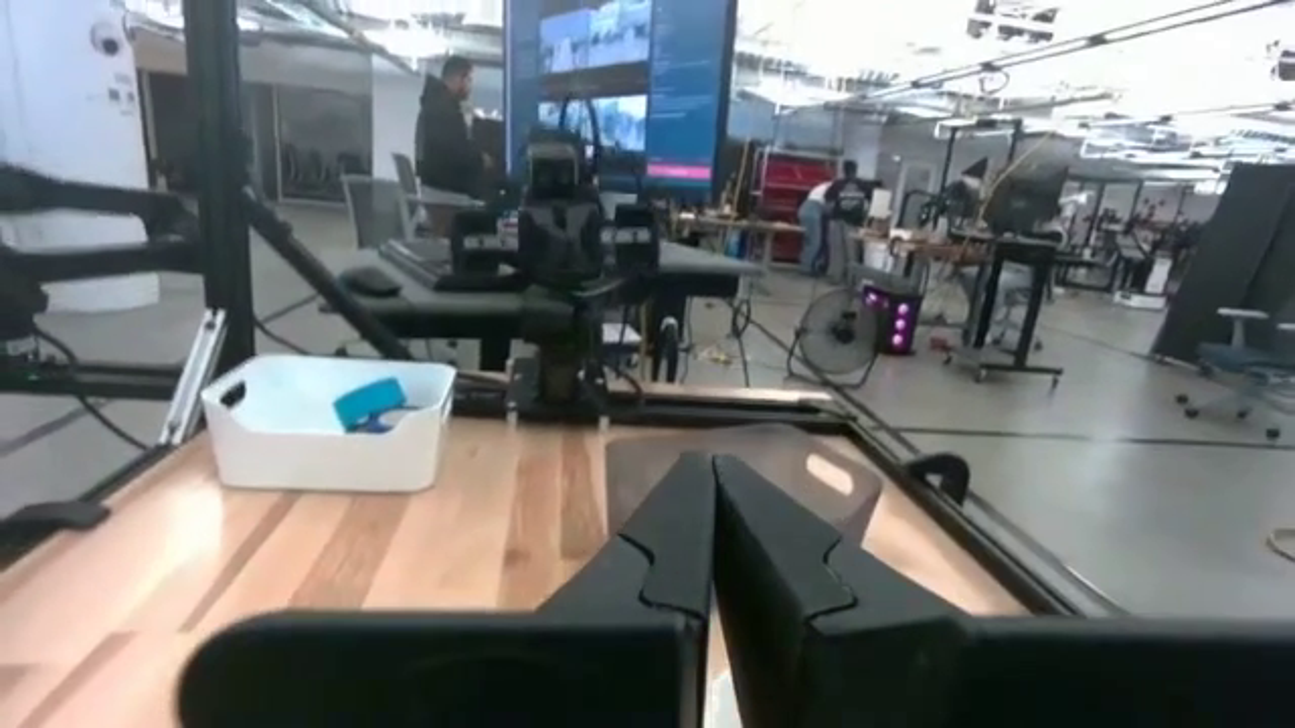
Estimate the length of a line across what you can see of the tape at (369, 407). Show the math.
Real size ≈ 6.0 cm
Edge pixels: (339, 418), (403, 394)
Apparent size = √((403 - 339)² + (418 - 394)²) = 68 px
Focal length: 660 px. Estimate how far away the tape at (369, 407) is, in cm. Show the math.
Depth = focal length · real size / apparent size = 660 · 6.0 / 68 = 58.2 cm
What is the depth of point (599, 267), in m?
0.604
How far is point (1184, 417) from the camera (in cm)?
416.1
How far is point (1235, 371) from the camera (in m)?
4.364
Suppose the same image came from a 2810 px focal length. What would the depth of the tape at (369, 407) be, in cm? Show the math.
Depth = focal length · real size / apparent size = 2810 · 6.0 / 68 = 247.9 cm
